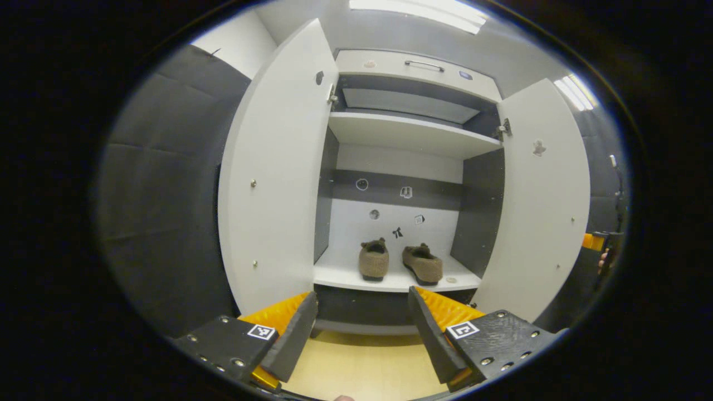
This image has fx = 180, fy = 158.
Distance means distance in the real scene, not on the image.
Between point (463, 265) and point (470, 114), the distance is 65.2 centimetres.
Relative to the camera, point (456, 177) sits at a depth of 64.7 centimetres.
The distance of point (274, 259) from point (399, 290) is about 33.2 centimetres.
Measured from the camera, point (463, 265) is 52.6 centimetres away.
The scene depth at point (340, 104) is 48.2 centimetres.
